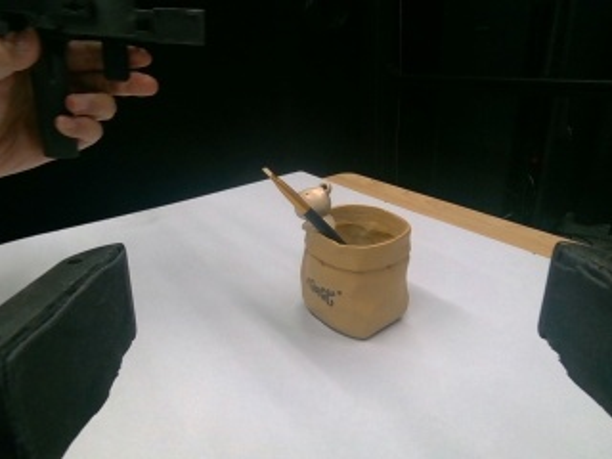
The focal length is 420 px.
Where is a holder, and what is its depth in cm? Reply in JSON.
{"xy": [356, 274], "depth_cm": 28.1}
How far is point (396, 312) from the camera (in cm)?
30.7
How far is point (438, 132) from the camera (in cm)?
160.1
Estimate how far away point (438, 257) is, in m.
0.410
